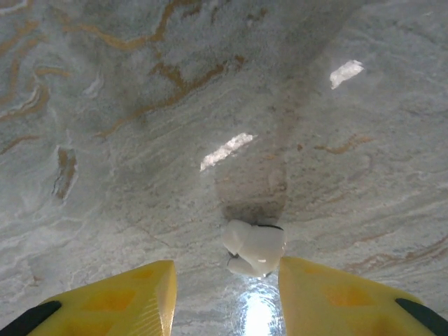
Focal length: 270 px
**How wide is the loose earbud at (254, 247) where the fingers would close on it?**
22 millimeters

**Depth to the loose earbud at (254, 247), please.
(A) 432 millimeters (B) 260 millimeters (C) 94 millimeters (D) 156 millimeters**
C

